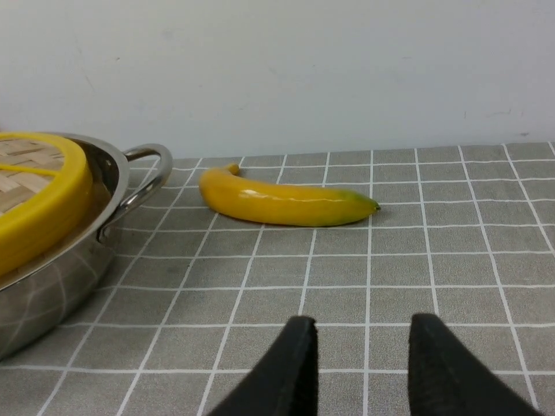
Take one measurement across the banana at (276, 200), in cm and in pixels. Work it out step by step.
Actual span ≈ 16.0 cm
Edge pixels: (199, 182), (361, 220)
Span in the image = √((361 - 199)² + (220 - 182)²) = 166 px
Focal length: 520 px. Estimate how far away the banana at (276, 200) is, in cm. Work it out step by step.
Distance from the camera = focal length · actual span / span in the image = 520 · 16.0 / 166 = 50.1 cm
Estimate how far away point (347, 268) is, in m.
0.41
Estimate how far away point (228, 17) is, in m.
0.52
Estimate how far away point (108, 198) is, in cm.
40.1
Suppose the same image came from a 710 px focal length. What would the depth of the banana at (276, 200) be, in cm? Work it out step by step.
Distance from the camera = focal length · actual span / span in the image = 710 · 16.0 / 166 = 68.4 cm
